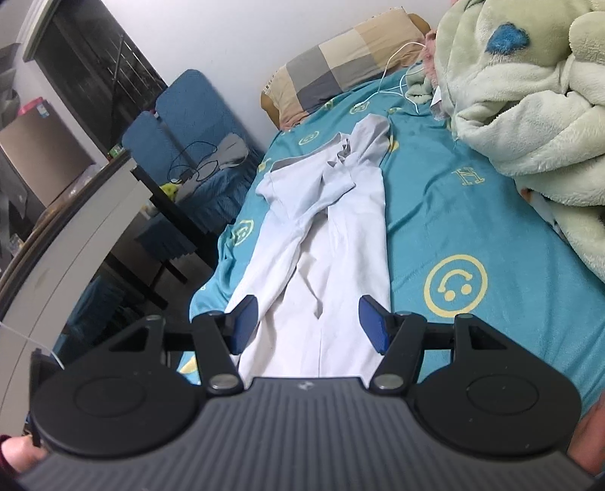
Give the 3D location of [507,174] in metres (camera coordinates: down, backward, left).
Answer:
(-0.059, -0.217, -0.192)

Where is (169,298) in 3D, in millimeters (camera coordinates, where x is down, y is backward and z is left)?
(401, -1585, 871)

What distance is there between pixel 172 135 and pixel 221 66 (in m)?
0.48

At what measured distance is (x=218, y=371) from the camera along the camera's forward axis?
0.06 m

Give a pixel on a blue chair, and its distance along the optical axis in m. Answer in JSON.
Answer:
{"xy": [180, 114], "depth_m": 1.339}

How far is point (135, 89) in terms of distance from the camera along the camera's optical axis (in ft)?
4.51

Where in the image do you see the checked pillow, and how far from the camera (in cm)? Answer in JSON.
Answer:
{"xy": [340, 64], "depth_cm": 92.9}

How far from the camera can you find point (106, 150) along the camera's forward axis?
1.69 m

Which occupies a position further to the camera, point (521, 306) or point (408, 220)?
point (408, 220)

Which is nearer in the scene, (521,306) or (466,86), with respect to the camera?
(521,306)

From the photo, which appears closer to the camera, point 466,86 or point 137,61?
point 466,86

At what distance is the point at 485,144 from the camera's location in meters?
0.21

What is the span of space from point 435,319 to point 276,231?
325 mm

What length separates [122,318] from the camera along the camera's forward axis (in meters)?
1.59

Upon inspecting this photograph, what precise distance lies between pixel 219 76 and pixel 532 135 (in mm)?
1463

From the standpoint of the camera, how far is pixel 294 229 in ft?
1.51

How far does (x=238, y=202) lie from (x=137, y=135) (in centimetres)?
85.3

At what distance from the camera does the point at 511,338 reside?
19.5 centimetres

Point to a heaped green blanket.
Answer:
(530, 94)

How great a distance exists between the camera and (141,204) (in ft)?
2.77
